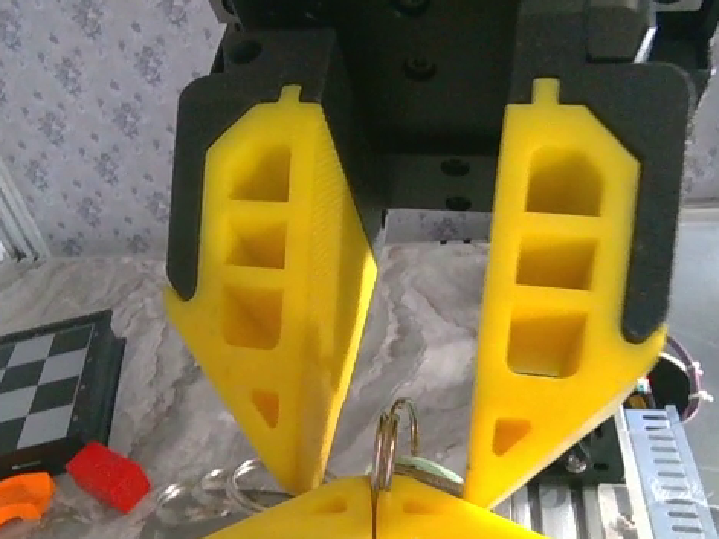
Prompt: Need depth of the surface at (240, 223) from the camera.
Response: 0.100 metres.

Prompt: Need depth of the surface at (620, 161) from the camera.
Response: 0.086 metres.

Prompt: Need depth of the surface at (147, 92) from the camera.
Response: 0.773 metres.

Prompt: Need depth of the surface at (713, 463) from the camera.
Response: 0.422 metres.

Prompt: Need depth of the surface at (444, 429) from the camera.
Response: 0.485 metres.

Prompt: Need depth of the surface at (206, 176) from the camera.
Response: 0.101 metres.

